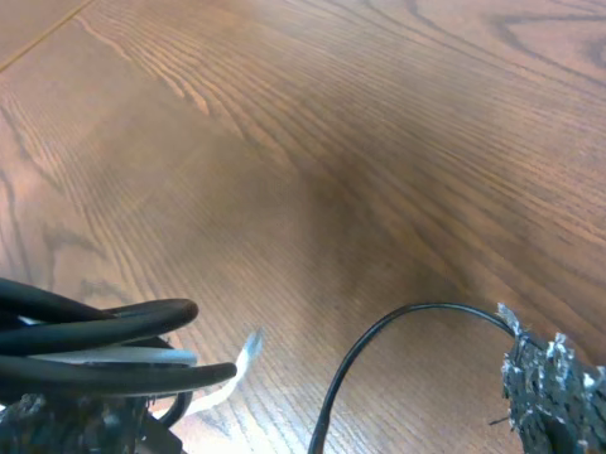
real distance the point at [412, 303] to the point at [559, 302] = 9 centimeters.
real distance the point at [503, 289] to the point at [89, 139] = 51 centimeters.
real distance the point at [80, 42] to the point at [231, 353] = 65 centimeters.
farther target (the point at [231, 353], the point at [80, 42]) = The point at [80, 42].
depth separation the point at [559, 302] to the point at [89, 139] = 29 centimeters.
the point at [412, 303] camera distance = 28 centimeters.
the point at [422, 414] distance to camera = 25 centimeters.
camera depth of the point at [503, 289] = 27 centimeters.
